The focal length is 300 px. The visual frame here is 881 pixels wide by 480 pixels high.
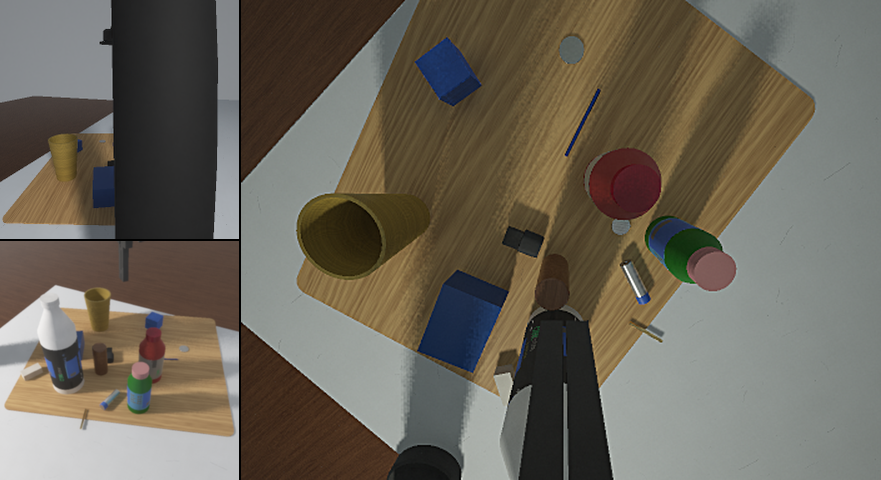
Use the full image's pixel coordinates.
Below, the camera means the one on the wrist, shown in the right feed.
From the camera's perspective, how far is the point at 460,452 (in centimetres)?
39.9

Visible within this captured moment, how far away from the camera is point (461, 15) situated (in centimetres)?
27.5

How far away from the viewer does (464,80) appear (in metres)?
0.257

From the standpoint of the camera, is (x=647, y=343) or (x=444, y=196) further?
(x=647, y=343)

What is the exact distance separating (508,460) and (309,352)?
321 millimetres

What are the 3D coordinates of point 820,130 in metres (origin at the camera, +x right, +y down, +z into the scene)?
(0.254, -0.107, 0.296)

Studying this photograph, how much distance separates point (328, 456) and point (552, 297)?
1623 millimetres

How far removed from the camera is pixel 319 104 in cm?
29.7

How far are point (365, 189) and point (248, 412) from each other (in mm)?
1554

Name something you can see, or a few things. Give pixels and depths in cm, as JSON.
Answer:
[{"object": "coin", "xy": [620, 226], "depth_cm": 31.8}, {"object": "bottle", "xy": [626, 184], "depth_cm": 18.9}, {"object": "cup", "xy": [355, 233], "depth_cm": 27.4}, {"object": "battery", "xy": [634, 281], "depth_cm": 32.0}, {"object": "cylinder", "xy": [552, 283], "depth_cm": 25.8}, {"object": "plug", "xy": [524, 242], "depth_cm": 30.7}]

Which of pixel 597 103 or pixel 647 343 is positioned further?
pixel 647 343

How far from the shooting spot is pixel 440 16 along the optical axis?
27.5 cm

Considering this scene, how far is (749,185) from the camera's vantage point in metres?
0.308

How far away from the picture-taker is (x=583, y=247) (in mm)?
326

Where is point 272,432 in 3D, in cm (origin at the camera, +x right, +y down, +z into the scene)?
(-116.8, 77.8, 122.9)

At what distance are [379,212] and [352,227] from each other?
0.069 m

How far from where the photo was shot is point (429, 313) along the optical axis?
0.348 m

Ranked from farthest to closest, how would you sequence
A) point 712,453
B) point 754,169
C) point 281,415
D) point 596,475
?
point 281,415 → point 712,453 → point 754,169 → point 596,475
